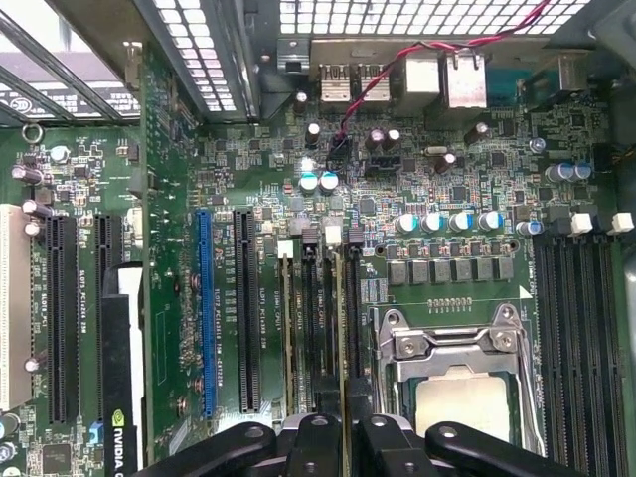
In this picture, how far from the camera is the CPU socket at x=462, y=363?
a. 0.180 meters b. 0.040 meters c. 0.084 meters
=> a
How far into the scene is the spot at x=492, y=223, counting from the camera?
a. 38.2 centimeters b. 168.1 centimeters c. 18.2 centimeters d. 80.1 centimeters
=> c
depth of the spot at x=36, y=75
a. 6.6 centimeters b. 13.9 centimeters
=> b
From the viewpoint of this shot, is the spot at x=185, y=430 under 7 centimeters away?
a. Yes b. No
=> b
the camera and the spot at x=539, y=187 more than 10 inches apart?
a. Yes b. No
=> b
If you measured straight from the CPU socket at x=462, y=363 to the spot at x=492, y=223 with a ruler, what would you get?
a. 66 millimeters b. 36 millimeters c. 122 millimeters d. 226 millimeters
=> a
